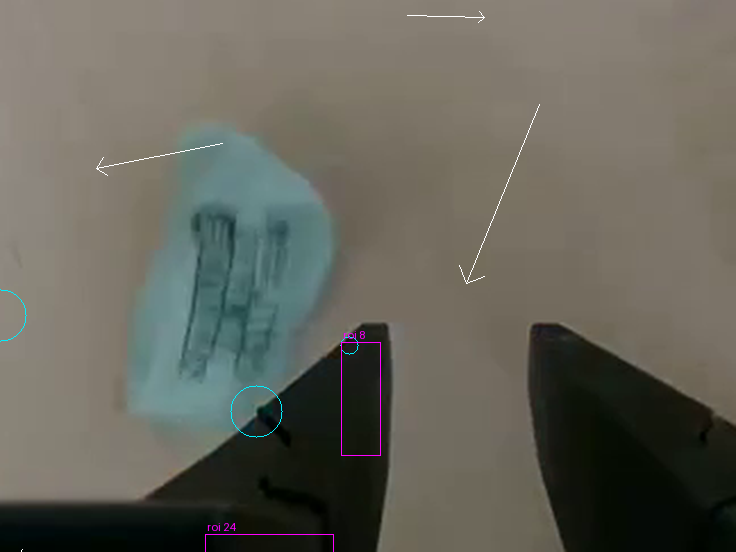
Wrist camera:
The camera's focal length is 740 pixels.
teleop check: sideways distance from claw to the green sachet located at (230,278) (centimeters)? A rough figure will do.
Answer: left by 4
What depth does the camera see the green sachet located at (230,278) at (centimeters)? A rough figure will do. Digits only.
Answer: 14
